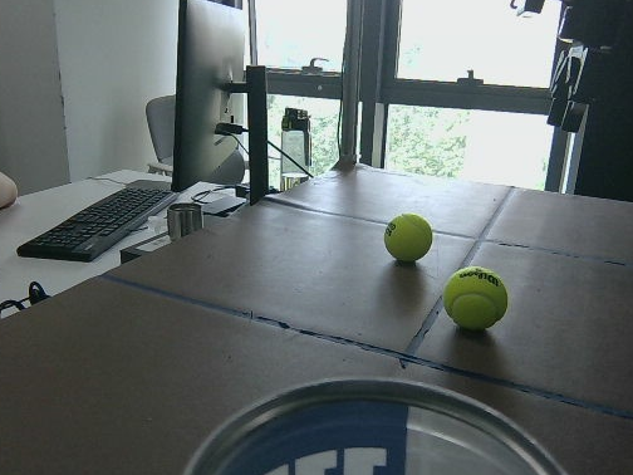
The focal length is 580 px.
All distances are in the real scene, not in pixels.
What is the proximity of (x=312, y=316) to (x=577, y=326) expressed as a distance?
294 mm

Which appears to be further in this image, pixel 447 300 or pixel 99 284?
pixel 99 284

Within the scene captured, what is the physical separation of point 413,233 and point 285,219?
0.275 m

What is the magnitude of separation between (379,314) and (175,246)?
0.341 metres

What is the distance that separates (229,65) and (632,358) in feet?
2.975

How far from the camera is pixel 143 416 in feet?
1.551

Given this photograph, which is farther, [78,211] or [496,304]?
[78,211]

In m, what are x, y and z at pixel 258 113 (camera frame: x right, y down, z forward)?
(-0.120, -0.254, 1.197)

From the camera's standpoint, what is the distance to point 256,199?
1.259 m

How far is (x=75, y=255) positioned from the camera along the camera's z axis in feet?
3.367

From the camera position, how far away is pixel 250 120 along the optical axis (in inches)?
47.34

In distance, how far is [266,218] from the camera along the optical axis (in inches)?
39.01

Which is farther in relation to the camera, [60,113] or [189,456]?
[60,113]

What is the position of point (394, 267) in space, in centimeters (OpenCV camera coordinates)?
(10.7, 4.0, 79.6)

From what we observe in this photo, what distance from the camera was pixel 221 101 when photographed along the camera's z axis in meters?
1.165

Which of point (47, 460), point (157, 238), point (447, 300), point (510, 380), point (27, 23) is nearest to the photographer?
point (47, 460)

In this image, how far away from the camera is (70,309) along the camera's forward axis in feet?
2.118

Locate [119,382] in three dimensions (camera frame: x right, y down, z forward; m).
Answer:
(-0.172, 0.127, 0.516)

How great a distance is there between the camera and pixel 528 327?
639 mm

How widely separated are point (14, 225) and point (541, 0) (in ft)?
3.430

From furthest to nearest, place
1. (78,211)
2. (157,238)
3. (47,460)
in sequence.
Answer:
(78,211) > (157,238) > (47,460)

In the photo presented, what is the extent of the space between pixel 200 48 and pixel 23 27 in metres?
1.438

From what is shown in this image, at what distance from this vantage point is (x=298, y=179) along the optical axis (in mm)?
1391
